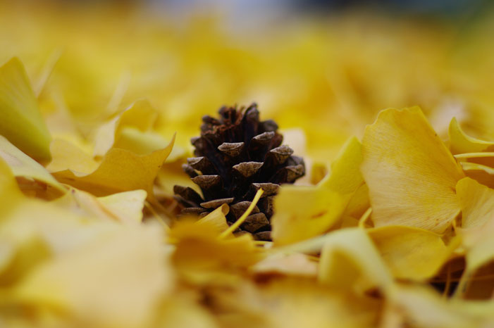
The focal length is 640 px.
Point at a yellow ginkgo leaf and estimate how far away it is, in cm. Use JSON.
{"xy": [409, 172], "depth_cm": 21.5}
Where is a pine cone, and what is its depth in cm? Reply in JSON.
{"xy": [238, 168], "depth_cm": 22.2}
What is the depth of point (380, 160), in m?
0.214
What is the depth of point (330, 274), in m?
0.176
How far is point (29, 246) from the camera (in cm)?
16.6
